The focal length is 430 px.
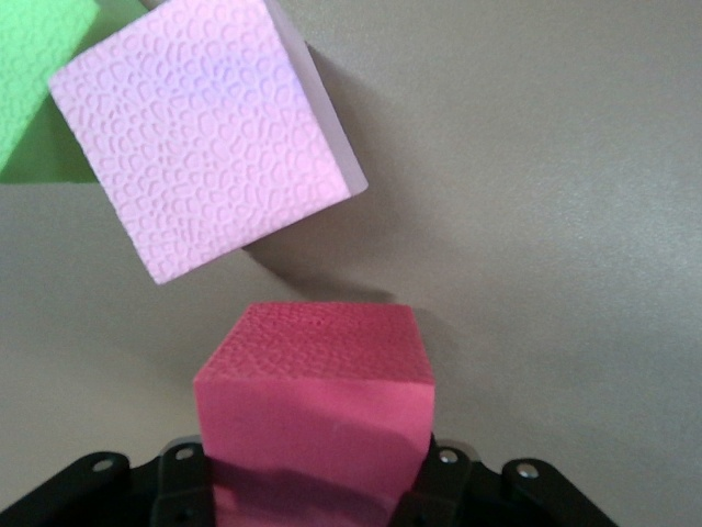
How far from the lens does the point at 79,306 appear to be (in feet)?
0.636

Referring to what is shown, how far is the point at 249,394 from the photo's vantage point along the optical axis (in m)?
0.104

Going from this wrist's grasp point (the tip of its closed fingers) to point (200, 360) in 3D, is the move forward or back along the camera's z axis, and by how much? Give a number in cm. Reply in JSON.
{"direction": "forward", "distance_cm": 2.7}

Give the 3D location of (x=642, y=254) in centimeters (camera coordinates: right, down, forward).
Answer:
(10.7, -0.5, 15.7)

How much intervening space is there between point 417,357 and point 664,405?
0.122 meters

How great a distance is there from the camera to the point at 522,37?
5.82 inches

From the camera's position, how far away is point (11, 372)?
20.7cm

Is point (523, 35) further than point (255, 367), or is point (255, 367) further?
point (523, 35)

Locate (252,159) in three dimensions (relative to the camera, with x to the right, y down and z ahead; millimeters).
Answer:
(-25, -27, 105)

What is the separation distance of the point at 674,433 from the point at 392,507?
13.1 centimetres

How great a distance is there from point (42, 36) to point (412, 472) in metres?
0.148

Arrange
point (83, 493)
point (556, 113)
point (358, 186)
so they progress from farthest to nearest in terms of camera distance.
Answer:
point (556, 113)
point (358, 186)
point (83, 493)

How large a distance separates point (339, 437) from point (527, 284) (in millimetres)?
99

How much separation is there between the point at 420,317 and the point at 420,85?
0.089m

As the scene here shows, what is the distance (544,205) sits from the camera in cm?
15.8

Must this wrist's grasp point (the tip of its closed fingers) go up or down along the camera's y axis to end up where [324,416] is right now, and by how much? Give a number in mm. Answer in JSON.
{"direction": "up", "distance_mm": 25}

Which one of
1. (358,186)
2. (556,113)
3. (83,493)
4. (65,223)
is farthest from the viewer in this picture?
(65,223)

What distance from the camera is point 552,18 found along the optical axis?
0.145 meters

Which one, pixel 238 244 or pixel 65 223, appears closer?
pixel 238 244

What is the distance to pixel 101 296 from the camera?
191 millimetres

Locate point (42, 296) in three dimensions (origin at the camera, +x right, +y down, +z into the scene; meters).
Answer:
(-0.145, 0.013, 0.196)

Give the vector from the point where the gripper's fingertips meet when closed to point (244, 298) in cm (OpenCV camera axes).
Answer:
(-3.7, -4.9, 1.8)

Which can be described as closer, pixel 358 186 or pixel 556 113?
pixel 358 186

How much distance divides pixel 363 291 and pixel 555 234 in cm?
7.7

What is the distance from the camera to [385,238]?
169mm

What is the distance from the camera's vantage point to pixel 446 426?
182mm

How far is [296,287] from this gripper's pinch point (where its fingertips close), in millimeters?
58
